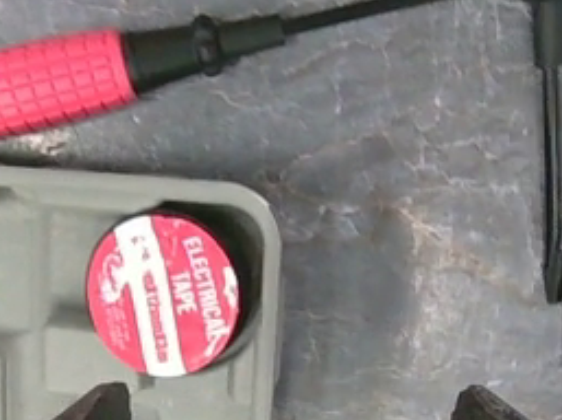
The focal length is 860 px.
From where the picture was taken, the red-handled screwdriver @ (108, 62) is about 8.8in away.
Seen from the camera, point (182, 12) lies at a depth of 9.5in.
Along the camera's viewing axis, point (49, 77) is 8.8in out.
